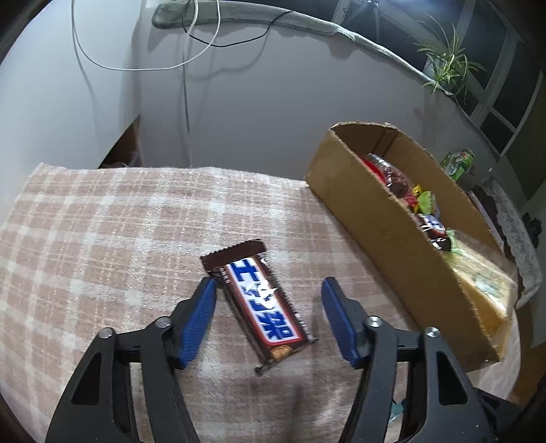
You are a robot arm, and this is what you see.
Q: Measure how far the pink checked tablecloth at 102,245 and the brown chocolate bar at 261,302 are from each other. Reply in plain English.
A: 116 millimeters
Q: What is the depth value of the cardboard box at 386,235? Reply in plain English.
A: Somewhere near 132 millimeters.
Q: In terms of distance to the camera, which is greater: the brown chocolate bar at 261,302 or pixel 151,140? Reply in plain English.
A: Pixel 151,140 is deeper.
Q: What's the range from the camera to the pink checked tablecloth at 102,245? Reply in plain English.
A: Depth: 113 millimeters.
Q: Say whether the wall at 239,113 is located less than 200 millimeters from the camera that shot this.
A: no
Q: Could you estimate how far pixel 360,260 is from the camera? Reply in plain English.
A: It's about 158 millimeters away.
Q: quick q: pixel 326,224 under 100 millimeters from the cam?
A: no
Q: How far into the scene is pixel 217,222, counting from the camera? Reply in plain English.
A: 148 millimeters.
